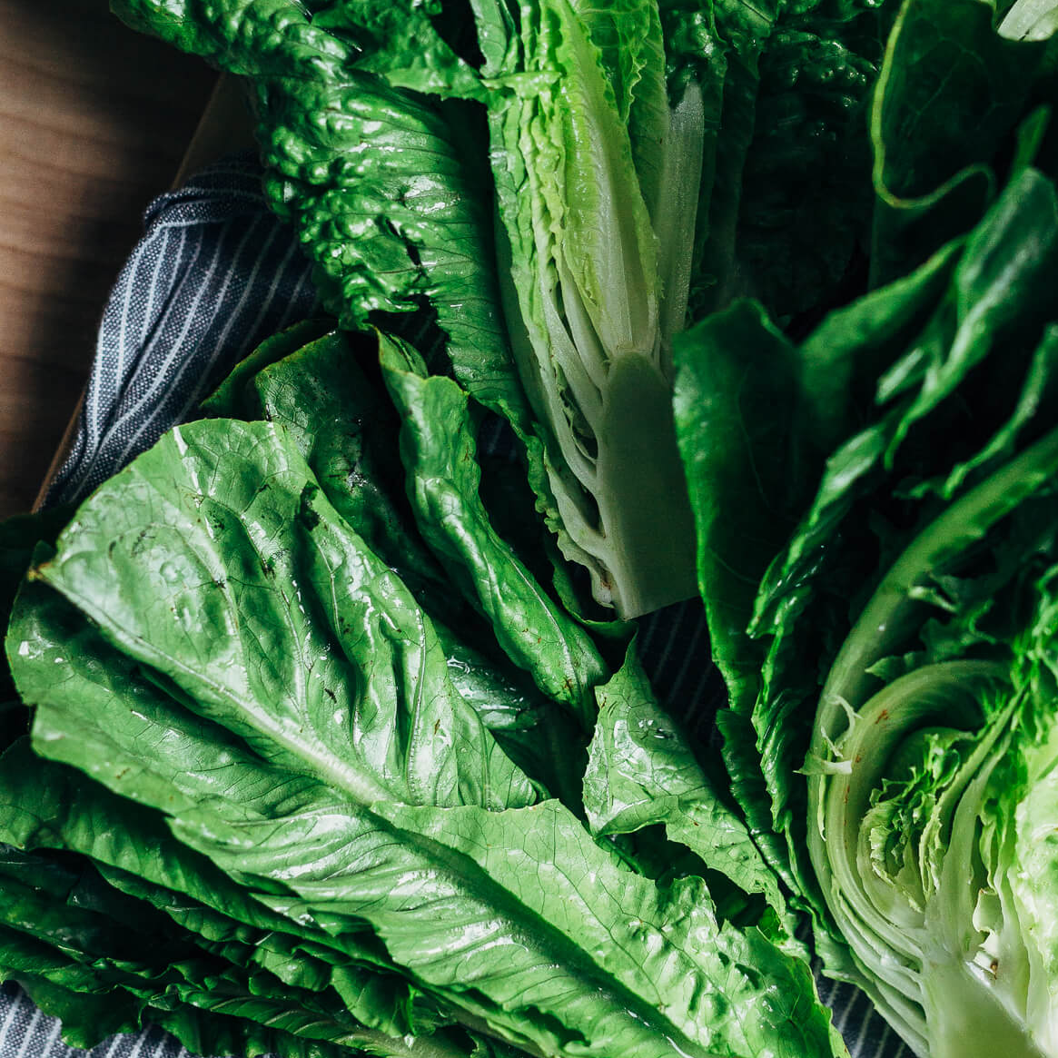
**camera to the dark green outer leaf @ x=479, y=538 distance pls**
42.0 centimeters

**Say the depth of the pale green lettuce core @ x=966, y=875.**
41.7 centimeters

